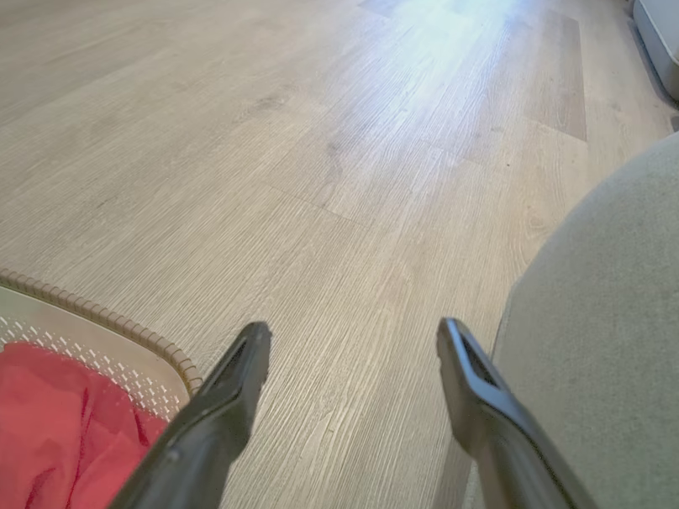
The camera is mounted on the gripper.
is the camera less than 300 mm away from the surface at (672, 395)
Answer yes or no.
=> yes
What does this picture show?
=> A gripper's two dark fingers are held above a light wood-look floor, with a basket holding red fabric on the left and a rounded grey upholstered piece on the right.
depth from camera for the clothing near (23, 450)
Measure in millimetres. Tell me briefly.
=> Around 278 mm.
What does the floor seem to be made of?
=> Wood or wood-look planks
